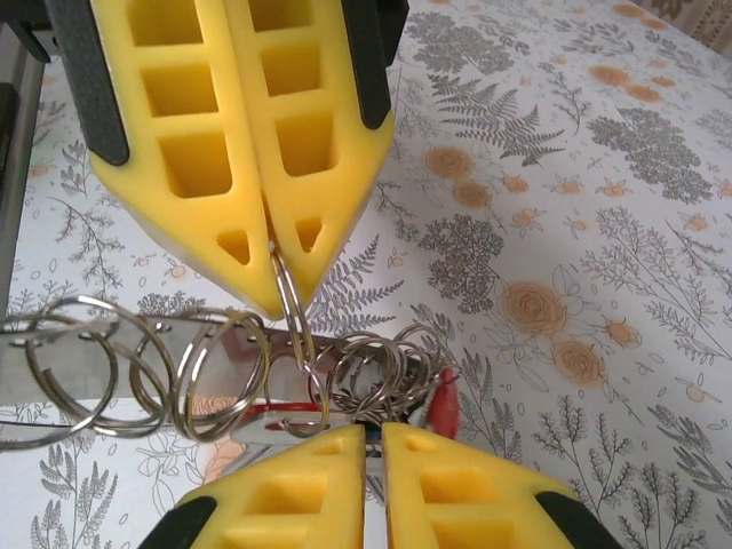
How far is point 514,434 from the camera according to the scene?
233 mm

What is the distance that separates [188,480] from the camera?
0.704ft

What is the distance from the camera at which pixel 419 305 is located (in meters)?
0.281

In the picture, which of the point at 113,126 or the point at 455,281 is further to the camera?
the point at 455,281

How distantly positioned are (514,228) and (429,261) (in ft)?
0.238

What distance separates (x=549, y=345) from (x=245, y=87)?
243mm

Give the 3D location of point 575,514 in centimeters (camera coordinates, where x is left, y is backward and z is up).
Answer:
(-2.7, -5.8, -3.2)

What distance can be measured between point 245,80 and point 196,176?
0.019m

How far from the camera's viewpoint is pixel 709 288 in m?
0.296

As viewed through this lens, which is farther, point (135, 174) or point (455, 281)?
point (455, 281)

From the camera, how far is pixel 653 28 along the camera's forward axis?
1.763ft

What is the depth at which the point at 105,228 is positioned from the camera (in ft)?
1.025

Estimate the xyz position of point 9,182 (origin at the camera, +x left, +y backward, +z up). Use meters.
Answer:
(0.276, -0.338, 0.070)

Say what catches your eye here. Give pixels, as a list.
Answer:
- ring (288, 301)

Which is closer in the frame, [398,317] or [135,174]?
[135,174]

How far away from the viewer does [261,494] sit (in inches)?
2.67

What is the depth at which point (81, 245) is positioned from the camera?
0.302 m

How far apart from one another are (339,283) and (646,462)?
0.196 meters
